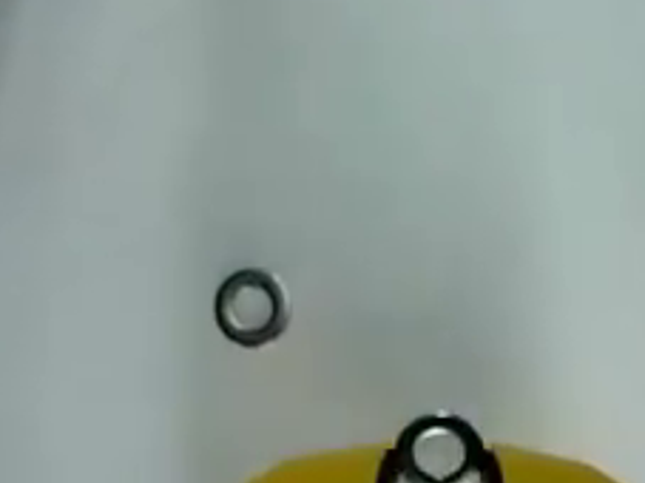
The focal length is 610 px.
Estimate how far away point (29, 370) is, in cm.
13.7
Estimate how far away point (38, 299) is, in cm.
14.2
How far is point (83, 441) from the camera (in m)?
0.131
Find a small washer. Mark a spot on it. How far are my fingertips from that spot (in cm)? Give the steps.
Where the fingertips would meet: pixel (430, 466), depth ≈ 12.5 cm
Small washer: pixel (251, 302), depth ≈ 14.0 cm
Ahead = object depth - fingertip depth = 14.0 - 12.5 = 1.5 cm
Right of the fingertips ≈ -4.3 cm
Down from the fingertips ≈ -3.5 cm
Distance = sqrt(ahead^2 + right^2 + down^2) = sqrt(1.5^2 + (-4.3)^2 + (-3.5)^2) = 5.7 cm
